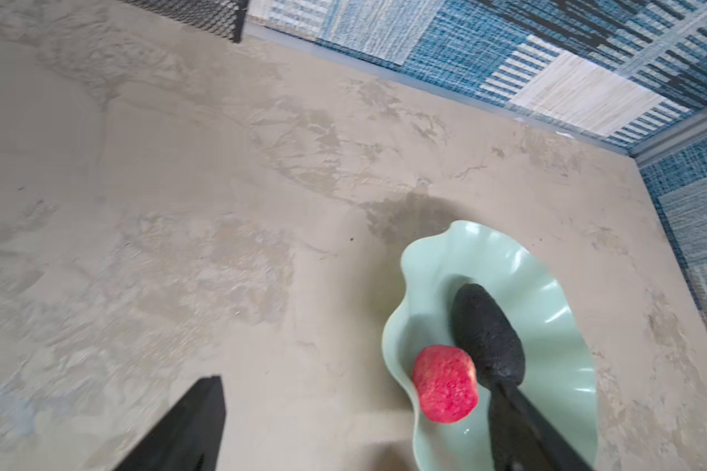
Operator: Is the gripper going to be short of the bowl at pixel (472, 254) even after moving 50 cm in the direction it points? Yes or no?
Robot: No
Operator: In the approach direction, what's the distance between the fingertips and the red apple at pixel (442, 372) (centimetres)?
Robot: The forward offset of the red apple at pixel (442, 372) from the gripper's fingertips along the tool axis is 14.5 cm.
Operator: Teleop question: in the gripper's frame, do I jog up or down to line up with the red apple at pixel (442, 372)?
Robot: In the tool frame, pointing straight at the red apple at pixel (442, 372) requires the gripper to move down.
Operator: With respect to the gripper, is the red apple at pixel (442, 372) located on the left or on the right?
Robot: The red apple at pixel (442, 372) lies to the gripper's right.
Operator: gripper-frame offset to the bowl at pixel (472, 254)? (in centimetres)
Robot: Using the gripper's own axes, the move from the fingertips to the bowl at pixel (472, 254) is 12.6 cm right, 14.2 cm down and 25.0 cm forward.
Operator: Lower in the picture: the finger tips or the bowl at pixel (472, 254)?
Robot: The finger tips are lower in the picture.
